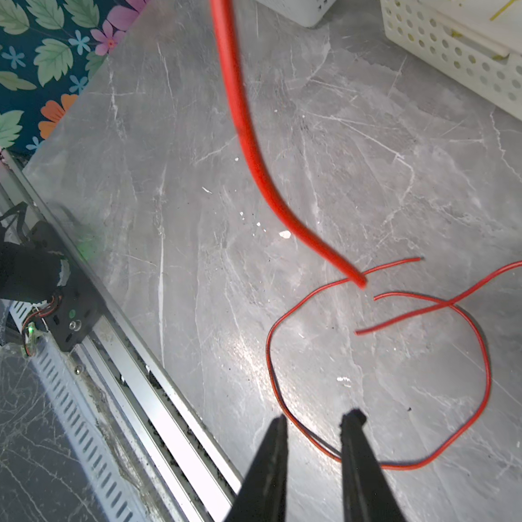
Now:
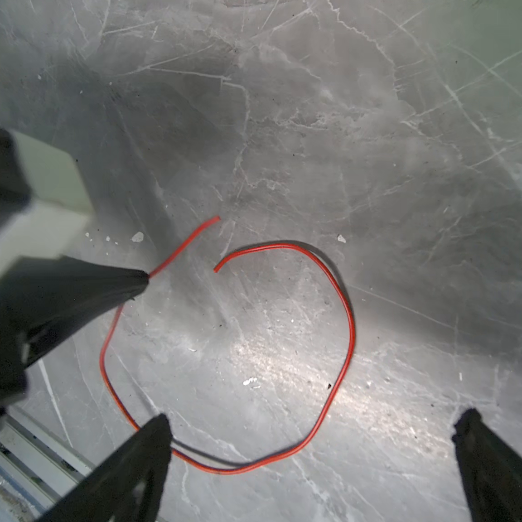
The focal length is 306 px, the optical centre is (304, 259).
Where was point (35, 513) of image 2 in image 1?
[111, 407]
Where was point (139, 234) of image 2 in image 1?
[287, 233]
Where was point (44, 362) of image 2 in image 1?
[163, 291]
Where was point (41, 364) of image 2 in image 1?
[161, 291]
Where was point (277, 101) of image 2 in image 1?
[436, 190]
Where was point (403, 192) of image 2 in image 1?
[515, 296]
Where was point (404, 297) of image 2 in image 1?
[492, 369]
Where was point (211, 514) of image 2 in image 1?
hidden
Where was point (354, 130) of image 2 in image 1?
[490, 237]
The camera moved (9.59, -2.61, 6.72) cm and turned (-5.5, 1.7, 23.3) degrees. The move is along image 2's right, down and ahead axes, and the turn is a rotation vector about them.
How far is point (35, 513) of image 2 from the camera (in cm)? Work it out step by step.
Match in image 1: (111, 407)
Lens distortion: small, but non-square pixels can throw off triangulation
Depth by eye ≈ 28.3 cm
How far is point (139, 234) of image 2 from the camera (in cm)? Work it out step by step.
Match in image 1: (287, 233)
Lens distortion: small
Without the rotation = (287, 233) rotated by (5.5, -1.7, -23.3) degrees = (263, 215)
Parallax in x = 263 − 139 = 124 px
Pixels from centre = 263 − 304 = -41 px
Depth = (focal length × move right − pixels from centre × move ahead) / parallax = (306 × 9.59 − (-41) × 6.72) / 124 = (2934.54 − (-275.52)) / 124 = 3210.06 / 124 = 25.9 cm
